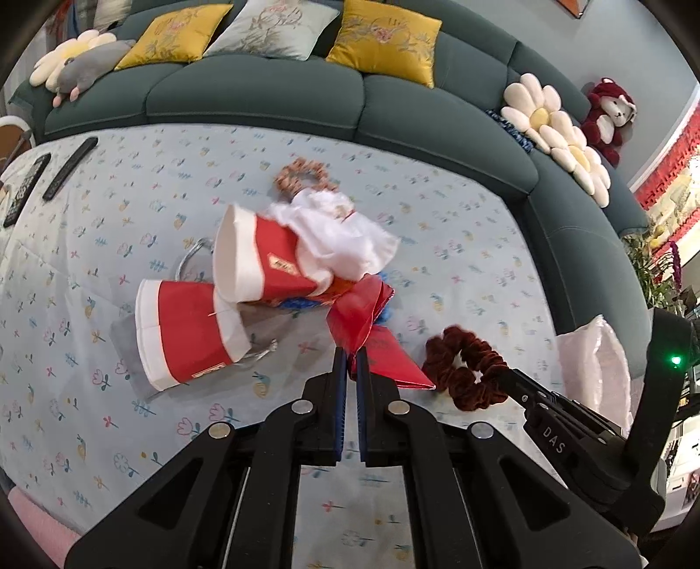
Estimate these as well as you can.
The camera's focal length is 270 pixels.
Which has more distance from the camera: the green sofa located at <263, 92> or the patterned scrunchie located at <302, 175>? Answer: green sofa
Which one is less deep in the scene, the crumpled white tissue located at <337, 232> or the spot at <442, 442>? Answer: spot at <442, 442>
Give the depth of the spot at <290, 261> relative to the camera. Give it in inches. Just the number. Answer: 8.2
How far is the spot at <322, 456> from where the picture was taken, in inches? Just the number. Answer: 2.6
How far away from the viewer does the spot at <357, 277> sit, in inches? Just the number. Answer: 8.4
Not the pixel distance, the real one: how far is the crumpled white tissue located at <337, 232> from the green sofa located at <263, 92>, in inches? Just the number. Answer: 26.3
